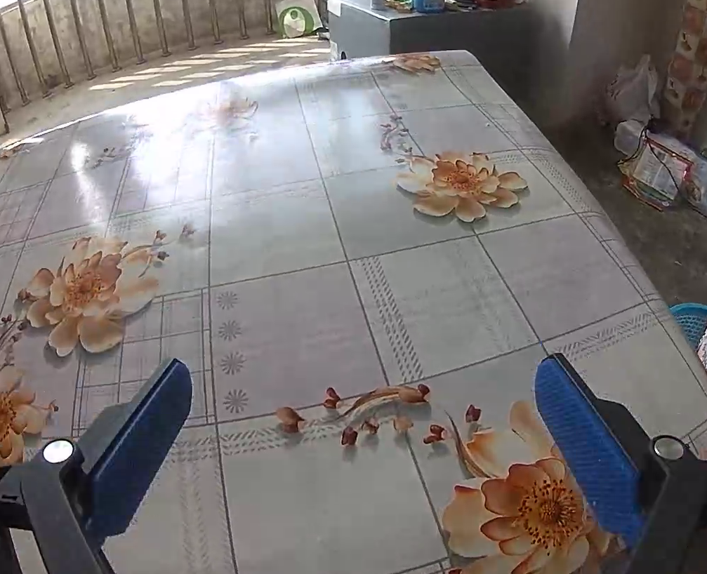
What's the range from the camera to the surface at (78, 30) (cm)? Roughly 166.1 cm from the viewpoint.
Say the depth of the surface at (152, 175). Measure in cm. Around 38.0 cm.
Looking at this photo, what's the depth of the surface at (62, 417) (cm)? Approximately 22.2 cm.
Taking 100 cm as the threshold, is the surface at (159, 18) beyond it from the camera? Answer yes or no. yes
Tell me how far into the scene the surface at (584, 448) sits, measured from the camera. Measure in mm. 81 mm, roughly.
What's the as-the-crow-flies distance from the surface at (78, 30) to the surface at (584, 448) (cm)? I get 260.0 cm.
